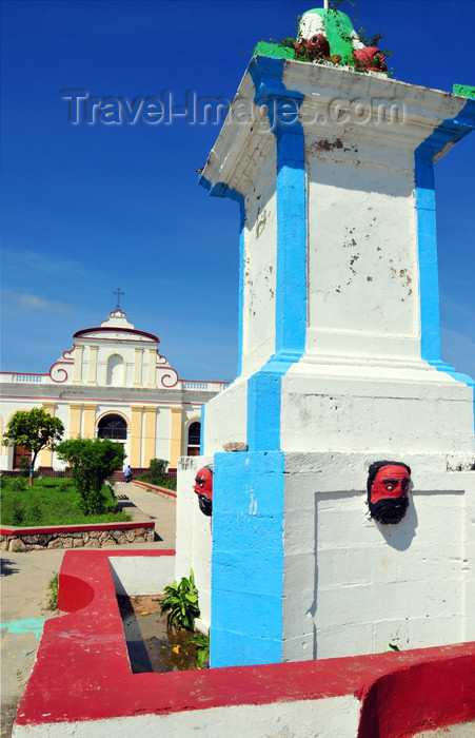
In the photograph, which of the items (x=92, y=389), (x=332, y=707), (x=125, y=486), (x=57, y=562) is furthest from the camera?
(x=92, y=389)

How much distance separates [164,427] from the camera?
27.9 meters

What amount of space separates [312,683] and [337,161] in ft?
9.86

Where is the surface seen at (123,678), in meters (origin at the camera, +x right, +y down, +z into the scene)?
(-0.44, 1.21, 2.12)

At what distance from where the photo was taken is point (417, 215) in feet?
12.1

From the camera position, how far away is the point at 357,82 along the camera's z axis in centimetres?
340

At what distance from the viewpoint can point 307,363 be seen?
322 centimetres

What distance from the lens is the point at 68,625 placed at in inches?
112

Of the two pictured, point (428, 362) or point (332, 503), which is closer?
point (332, 503)

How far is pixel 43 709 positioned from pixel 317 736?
0.99 metres

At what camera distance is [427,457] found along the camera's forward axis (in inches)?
122

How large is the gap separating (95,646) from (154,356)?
26.3 metres

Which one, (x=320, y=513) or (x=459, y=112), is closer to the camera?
(x=320, y=513)

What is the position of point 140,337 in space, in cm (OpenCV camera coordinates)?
(-513, -165, 2873)

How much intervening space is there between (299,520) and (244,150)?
266 centimetres

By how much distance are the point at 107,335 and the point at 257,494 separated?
26.6m

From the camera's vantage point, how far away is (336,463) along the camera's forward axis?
114 inches

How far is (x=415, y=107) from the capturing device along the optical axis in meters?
3.56

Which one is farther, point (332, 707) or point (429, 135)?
point (429, 135)

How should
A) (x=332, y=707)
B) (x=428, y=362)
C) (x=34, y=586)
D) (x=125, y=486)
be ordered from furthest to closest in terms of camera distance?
(x=125, y=486)
(x=34, y=586)
(x=428, y=362)
(x=332, y=707)

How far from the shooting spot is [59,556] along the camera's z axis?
7.69m

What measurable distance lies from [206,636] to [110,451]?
27.8ft

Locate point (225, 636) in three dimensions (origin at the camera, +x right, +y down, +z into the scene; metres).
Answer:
(-0.06, 1.42, 2.88)
